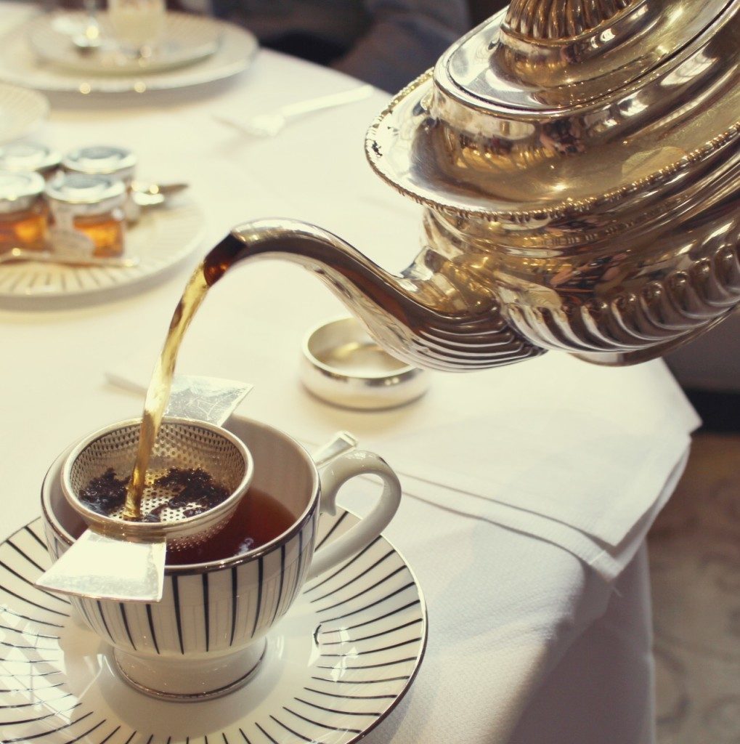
Input: At what distance from the camera does the white ceramic dish at (110,53) appear, in m? Answer in a sentence.
Output: Its depth is about 1.130 m.
Input: how long the white ceramic dish at (110,53) in real life
Use m. Tell me briefly.
Output: Looks like 0.141 m.
Input: Work out how far the tea strainer is from the camera's viewpoint. Use m. Tell me briefly.
Output: Depth: 0.500 m.
Input: Am I right that the striped teacup at (226,588) is wider than 0.2 m?
Output: No
Input: depth of the striped teacup at (226,588)
Use m. Answer in a sentence.
Output: It's roughly 0.507 m from the lens.
